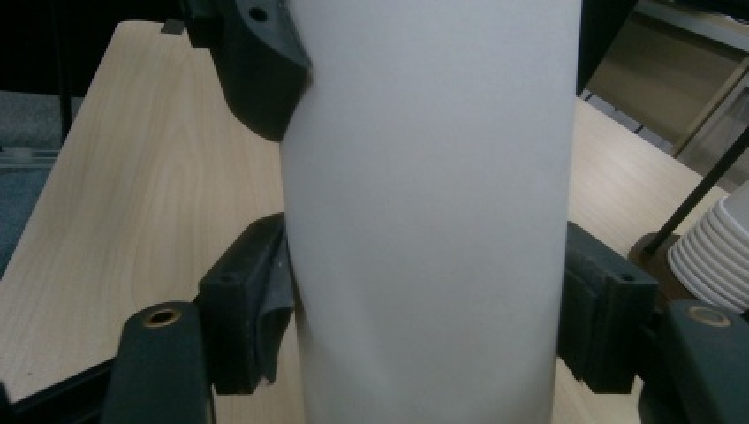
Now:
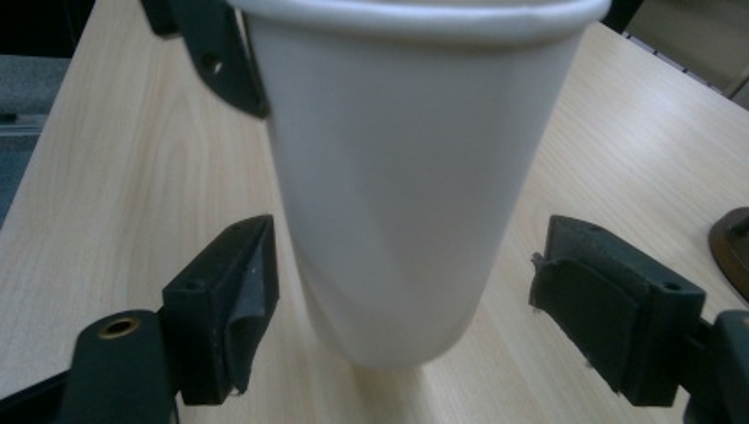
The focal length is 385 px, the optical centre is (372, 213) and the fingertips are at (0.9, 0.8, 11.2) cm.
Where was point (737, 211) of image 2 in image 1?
[650, 234]
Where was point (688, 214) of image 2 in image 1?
[612, 237]
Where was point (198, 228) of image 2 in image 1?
[193, 241]
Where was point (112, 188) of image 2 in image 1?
[119, 203]
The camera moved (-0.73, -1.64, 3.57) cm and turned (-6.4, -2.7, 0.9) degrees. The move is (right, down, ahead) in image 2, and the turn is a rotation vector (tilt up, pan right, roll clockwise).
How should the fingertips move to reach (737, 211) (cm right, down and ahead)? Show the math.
In image 1: (650, 234)
Lens distortion: small
Without the rotation = (650, 234) rotated by (6.4, 2.7, -0.9) degrees = (679, 186)
Parallax in x = 679 − 737 = -58 px
Pixels from centre = 679 − 372 = 307 px
Depth = (focal length × move right − pixels from centre × move ahead) / parallax = (385 × (-0.73) − 307 × 3.57) / (-58) = (-281.05 − 1095.99) / (-58) = -1377.04 / (-58) = 23.7 cm
Right of the camera ≈ 22.7 cm
Down from the camera ≈ -0.1 cm
From the fingertips = (right, down, depth) − fingertips = (22.7, -0.1, 23.7) − (0.9, 0.8, 11.2) = (21.8, -0.9, 12.5) cm
If I closed now, would that point be between the fingertips? no
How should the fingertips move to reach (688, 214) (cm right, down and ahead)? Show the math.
In image 1: (612, 237)
Lens distortion: small
Without the rotation = (612, 237) rotated by (6.4, 2.7, -0.9) degrees = (638, 190)
Parallax in x = 638 − 688 = -50 px
Pixels from centre = 638 − 372 = 266 px
Depth = (focal length × move right − pixels from centre × move ahead) / parallax = (385 × (-0.73) − 266 × 3.57) / (-50) = (-281.05 − 949.62) / (-50) = -1230.67 / (-50) = 24.6 cm
Right of the camera ≈ 20.4 cm
Down from the camera ≈ 0.1 cm
From the fingertips = (right, down, depth) − fingertips = (20.4, 0.1, 24.6) − (0.9, 0.8, 11.2) = (19.5, -0.7, 13.4) cm
If I closed now, would that point be between the fingertips? no
